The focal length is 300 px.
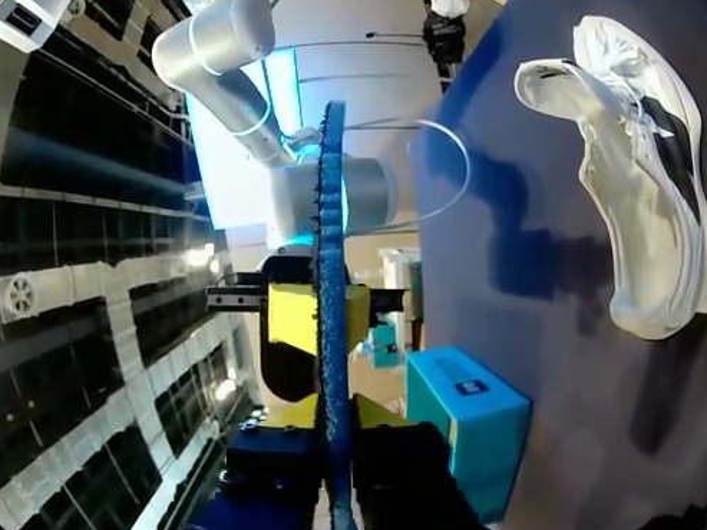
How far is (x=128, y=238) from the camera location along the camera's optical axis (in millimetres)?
3786

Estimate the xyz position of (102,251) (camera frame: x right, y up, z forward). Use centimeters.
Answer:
(-359.3, 25.0, 326.2)

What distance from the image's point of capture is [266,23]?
1.100ft

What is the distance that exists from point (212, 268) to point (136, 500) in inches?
189.20

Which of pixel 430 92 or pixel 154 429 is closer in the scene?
pixel 430 92

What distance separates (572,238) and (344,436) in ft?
1.243

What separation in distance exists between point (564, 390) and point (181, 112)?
6.760m

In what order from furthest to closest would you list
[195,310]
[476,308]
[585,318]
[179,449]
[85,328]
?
[195,310]
[179,449]
[85,328]
[476,308]
[585,318]

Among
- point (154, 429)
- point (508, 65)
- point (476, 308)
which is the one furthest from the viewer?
point (154, 429)

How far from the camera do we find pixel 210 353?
217.01 inches

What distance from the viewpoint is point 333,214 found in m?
0.082

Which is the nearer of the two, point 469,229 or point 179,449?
point 469,229

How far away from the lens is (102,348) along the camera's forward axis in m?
3.031

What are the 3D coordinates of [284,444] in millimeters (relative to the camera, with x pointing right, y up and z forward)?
(-18, -49, 71)

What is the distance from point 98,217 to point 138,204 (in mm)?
871

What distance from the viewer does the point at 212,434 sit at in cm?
498.3

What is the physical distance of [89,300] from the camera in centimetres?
294.3

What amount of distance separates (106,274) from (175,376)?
2184mm

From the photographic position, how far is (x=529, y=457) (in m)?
0.371

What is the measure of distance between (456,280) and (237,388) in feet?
22.337

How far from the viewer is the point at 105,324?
3174mm

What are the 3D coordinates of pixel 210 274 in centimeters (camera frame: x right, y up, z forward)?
(-298.8, -17.3, 583.9)

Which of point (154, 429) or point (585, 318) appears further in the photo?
point (154, 429)
